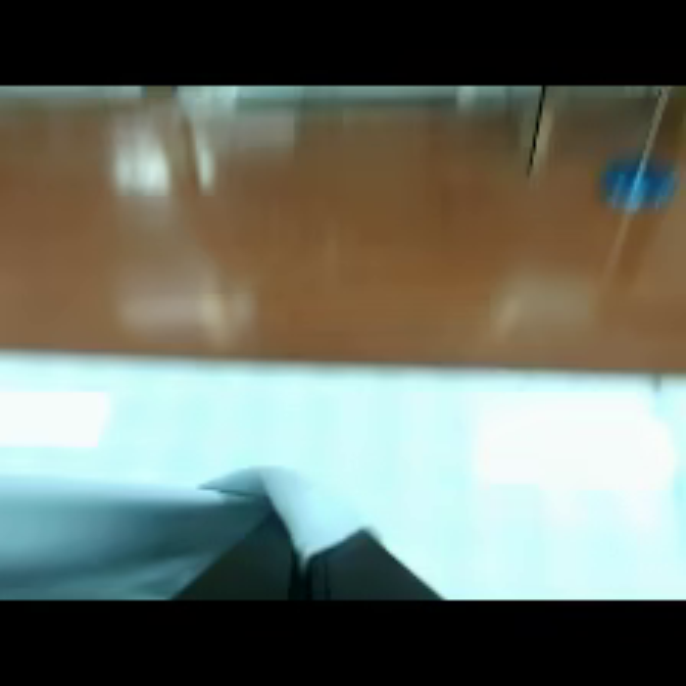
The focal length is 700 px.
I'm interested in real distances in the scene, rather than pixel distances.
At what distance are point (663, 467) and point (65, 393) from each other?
2.386 ft

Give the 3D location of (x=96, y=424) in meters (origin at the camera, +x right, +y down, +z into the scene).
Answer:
(-0.252, 0.054, 0.878)

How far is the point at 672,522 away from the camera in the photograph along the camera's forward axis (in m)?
0.744

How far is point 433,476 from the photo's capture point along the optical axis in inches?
31.26

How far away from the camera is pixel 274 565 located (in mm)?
147

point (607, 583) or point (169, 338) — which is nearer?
point (607, 583)

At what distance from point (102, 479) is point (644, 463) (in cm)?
62.0

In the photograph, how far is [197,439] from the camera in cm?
85.1

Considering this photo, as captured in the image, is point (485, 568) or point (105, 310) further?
point (105, 310)

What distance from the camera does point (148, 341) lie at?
1015 millimetres

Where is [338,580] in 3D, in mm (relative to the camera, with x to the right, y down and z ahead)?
(8, 41, 144)

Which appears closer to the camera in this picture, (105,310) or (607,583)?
(607,583)

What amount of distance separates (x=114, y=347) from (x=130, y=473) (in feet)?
0.833

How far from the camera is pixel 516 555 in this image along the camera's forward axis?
28.61 inches

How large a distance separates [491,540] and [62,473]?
496mm

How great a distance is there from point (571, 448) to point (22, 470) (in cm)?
64.6

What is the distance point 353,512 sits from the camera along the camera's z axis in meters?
0.770

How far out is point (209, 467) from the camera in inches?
32.42

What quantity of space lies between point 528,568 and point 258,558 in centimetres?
63.7

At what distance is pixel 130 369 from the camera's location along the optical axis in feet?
3.074

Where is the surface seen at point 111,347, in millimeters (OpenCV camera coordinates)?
(-268, -48, 1012)
